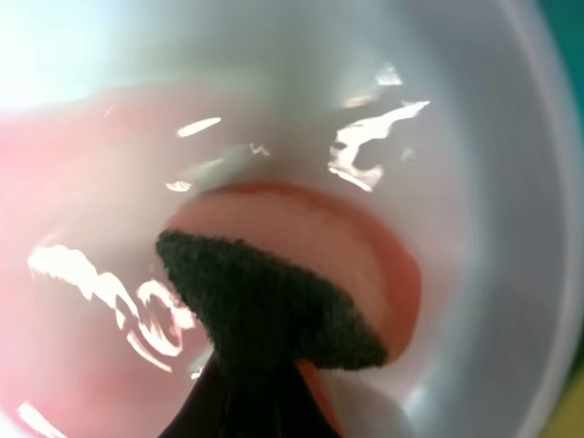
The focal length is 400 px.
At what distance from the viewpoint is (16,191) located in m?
0.086

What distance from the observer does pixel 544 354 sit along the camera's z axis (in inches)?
4.09

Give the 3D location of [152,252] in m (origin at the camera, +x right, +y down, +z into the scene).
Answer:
(-0.033, 0.008, 0.090)

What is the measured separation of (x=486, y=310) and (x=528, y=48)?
0.197 ft

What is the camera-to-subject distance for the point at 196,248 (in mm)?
86

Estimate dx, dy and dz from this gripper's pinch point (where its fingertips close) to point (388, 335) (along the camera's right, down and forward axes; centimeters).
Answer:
(3.4, -0.5, 0.7)

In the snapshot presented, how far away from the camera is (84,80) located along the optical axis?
0.263ft

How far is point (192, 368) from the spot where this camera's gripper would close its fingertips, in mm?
17

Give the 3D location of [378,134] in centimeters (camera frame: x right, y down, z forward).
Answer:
(1.9, -1.9, 8.9)

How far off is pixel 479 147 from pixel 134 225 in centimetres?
8.0

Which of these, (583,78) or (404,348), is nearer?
(583,78)

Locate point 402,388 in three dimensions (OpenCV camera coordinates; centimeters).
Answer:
(2.9, 4.5, 10.9)

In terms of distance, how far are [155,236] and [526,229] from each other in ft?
0.280

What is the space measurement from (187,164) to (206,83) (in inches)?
0.72

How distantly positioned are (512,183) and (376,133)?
0.107ft

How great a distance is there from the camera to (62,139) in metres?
0.083

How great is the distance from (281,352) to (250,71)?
0.058m

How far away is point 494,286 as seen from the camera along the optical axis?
101 millimetres

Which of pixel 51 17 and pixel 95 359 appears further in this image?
pixel 95 359

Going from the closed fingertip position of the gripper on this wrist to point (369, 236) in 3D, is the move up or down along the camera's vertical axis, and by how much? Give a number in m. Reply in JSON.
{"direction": "up", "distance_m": 0.030}

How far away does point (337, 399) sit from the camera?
107 mm

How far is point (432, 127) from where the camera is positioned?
8.9 centimetres

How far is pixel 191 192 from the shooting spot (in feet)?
0.292

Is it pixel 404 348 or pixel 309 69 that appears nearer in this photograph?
pixel 309 69

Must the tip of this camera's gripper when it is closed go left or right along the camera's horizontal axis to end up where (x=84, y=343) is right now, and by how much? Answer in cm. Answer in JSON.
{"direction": "left", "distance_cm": 4.4}
